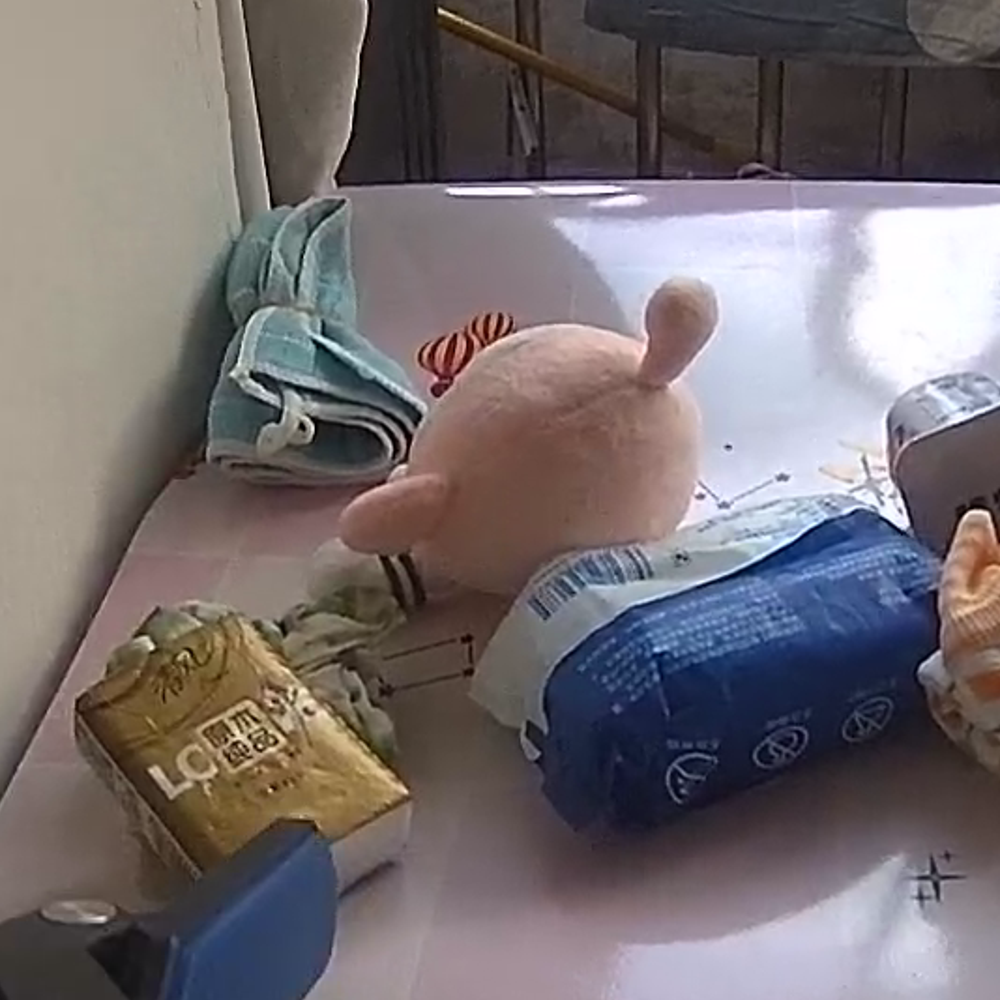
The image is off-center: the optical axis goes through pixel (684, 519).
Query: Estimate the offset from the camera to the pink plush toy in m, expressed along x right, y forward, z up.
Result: (-0.034, 0.378, 0.020)
